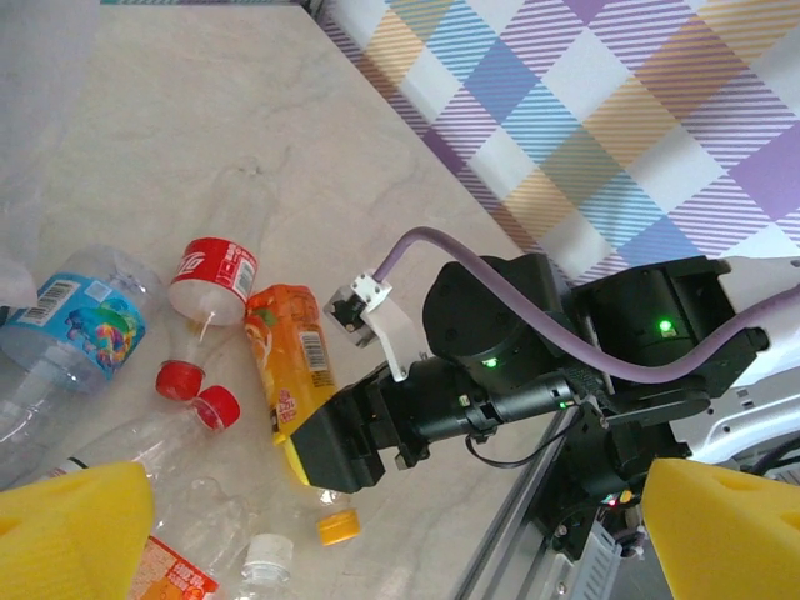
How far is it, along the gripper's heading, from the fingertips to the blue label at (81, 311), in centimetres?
20.5 centimetres
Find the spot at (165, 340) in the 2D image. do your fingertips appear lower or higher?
lower
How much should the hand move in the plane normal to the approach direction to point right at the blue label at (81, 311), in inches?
left 7.7 inches; down 2.7 inches
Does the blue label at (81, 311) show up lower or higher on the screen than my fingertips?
higher
